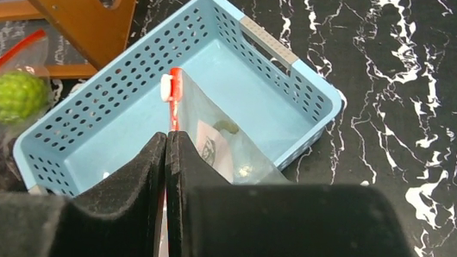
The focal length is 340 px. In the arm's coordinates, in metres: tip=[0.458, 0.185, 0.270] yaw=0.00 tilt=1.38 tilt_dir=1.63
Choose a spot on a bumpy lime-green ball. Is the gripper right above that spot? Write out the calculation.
Bumpy lime-green ball: pixel (17, 95)
Spot straight below the gripper: (242, 219)
Error right in the picture ≈ -0.264 m
Error up in the picture ≈ 0.156 m
Picture right, in the arm's axes = (cos(yaw), sin(yaw)) = (cos(0.00), sin(0.00)) = (1.000, 0.000)
Picture up, in the arm's axes = (-sin(yaw), cos(yaw)) = (0.000, 1.000)
Move = error right × picture right + error up × picture up = -0.264 × (1.000, 0.000) + 0.156 × (0.000, 1.000) = (-0.264, 0.156) m
Goal = tip + move = (0.458, 0.185) + (-0.264, 0.156) = (0.194, 0.341) m
Length of the move = √((-0.264)² + 0.156²) = 0.307 m
Lined up (within 0.02 m)? 0.307 ≥ 0.02, so no
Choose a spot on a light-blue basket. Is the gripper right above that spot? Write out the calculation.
Light-blue basket: pixel (100, 128)
Spot straight below the gripper: (242, 219)
Error right in the picture ≈ -0.175 m
Error up in the picture ≈ 0.124 m
Picture right, in the arm's axes = (cos(yaw), sin(yaw)) = (cos(0.00), sin(0.00)) = (1.000, 0.000)
Picture up, in the arm's axes = (-sin(yaw), cos(yaw)) = (0.000, 1.000)
Move = error right × picture right + error up × picture up = -0.175 × (1.000, 0.000) + 0.124 × (0.000, 1.000) = (-0.175, 0.124) m
Goal = tip + move = (0.458, 0.185) + (-0.175, 0.124) = (0.283, 0.309) m
Length of the move = √((-0.175)² + 0.124²) = 0.214 m
Lined up (within 0.02 m)? 0.214 ≥ 0.02, so no
